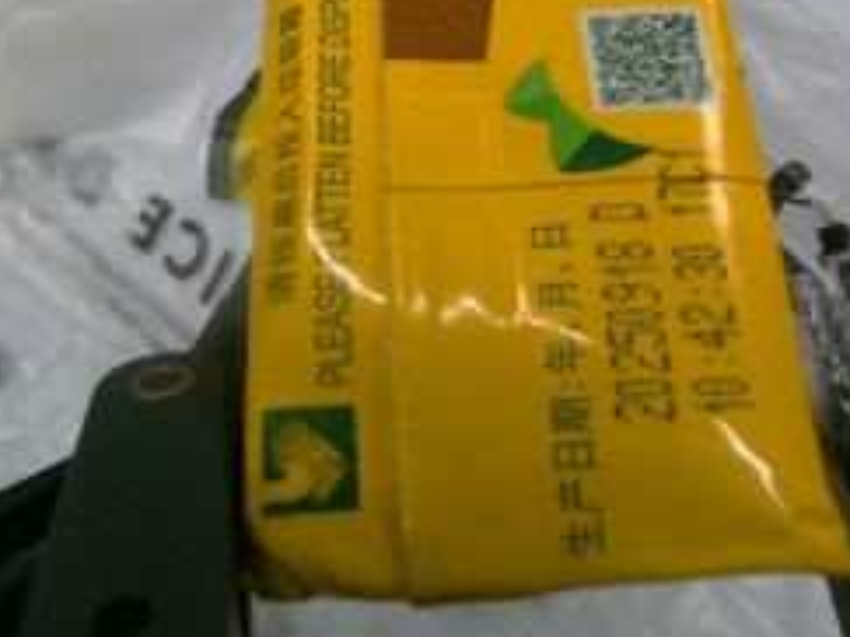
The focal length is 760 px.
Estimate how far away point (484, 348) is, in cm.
6.6
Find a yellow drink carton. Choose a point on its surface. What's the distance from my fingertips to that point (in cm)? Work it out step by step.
Where the fingertips would meet: pixel (520, 271), depth ≈ 11.2 cm
Yellow drink carton: pixel (526, 243), depth ≈ 6.9 cm
Ahead = object depth − fingertip depth = 6.9 − 11.2 = -4.3 cm
Right of the fingertips ≈ -0.3 cm
Down from the fingertips ≈ -0.5 cm
Total distance = √(ahead² + right² + down²) = √((-4.3)² + (-0.3)² + (-0.5)²) = 4.3 cm
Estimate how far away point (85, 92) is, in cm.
20.3
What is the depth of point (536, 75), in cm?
7.4
